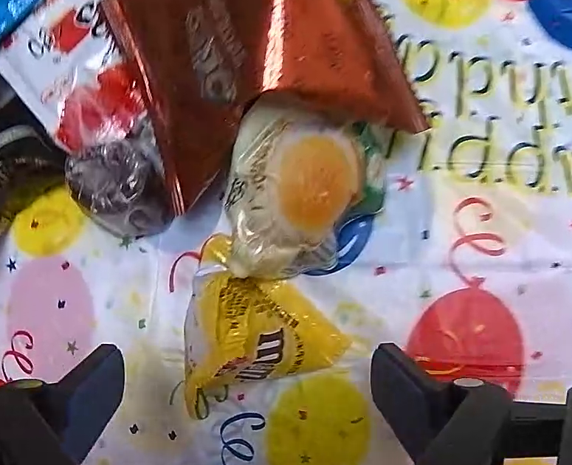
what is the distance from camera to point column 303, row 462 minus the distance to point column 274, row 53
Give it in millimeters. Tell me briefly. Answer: 31 millimetres farther.
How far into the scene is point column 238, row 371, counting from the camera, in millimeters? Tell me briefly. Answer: 179 millimetres from the camera.
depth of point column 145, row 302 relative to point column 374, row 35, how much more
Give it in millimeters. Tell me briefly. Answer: 39 millimetres.
